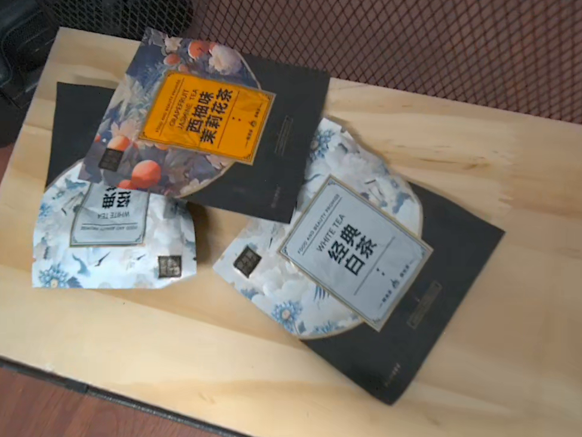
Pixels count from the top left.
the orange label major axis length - 5.2 cm
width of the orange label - 3.4 cm
